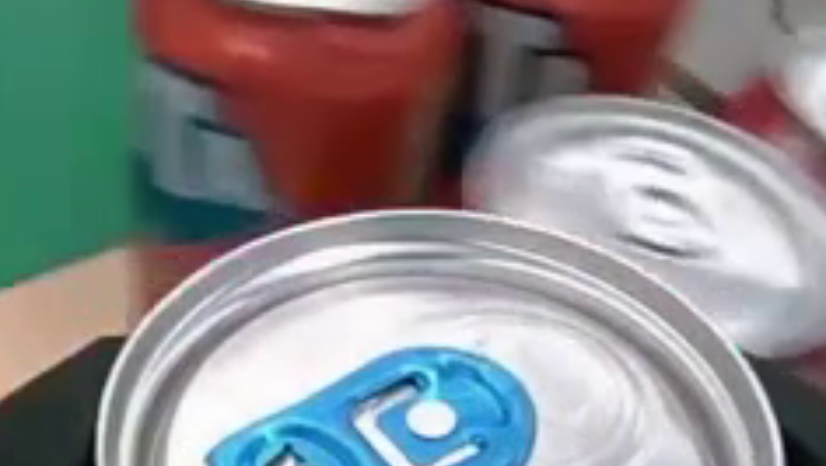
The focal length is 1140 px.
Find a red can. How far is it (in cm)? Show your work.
Position in the image: (299, 8)
Endpoints: (143, 87), (454, 80)
Size in the image = sqrt((454 - 143)^2 + (87 - 80)^2) = 311 px
Actual size: about 5.9 cm
Distance from the camera = focal length * actual size / size in the image = 1140 * 5.9 / 311 = 21.6 cm
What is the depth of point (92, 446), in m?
0.085
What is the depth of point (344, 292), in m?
0.098
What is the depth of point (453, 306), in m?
0.097
